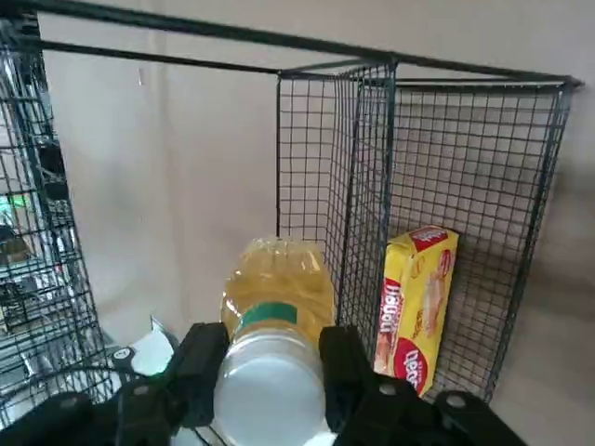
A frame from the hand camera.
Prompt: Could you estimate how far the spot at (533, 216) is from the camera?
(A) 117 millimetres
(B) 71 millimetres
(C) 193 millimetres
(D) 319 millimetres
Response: D

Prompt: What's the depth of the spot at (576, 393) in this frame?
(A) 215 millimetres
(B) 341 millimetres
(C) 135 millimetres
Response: B

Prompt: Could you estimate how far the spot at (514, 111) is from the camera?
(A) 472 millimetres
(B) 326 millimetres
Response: B

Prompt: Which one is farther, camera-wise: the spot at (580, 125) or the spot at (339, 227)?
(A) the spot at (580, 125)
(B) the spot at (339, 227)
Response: B

